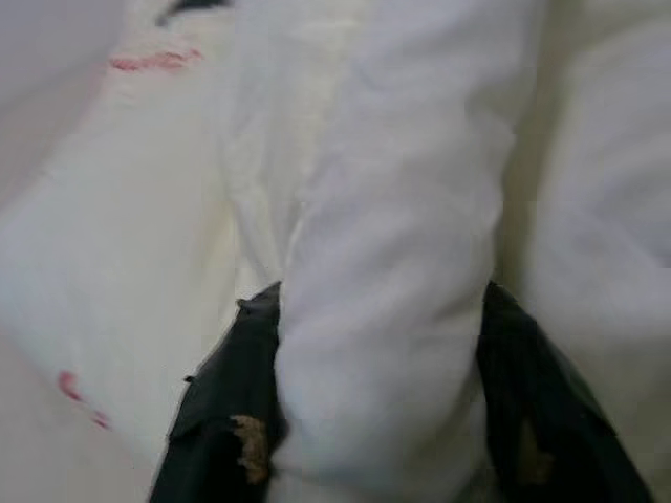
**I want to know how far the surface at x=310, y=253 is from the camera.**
About 7 centimetres.

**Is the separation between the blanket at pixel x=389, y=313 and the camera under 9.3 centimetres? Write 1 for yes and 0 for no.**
1

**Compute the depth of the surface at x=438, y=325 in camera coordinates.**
About 7 centimetres.

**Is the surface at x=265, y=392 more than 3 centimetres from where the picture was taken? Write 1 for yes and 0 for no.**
1

